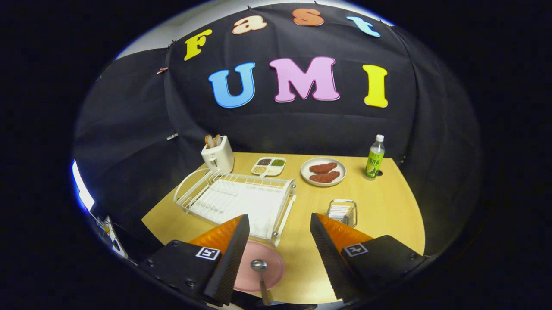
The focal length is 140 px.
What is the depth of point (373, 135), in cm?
68.7
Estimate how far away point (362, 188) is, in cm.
47.2
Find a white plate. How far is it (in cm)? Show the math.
Location: (319, 160)
Opposite edges: (300, 172), (346, 172)
Size in pixels = 346 - 300 = 46 px
Actual size ≈ 20.2 cm
Depth = focal length × actual size / size in pixels = 140 × 20.2 / 46 = 61.5 cm
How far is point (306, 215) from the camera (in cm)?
41.4
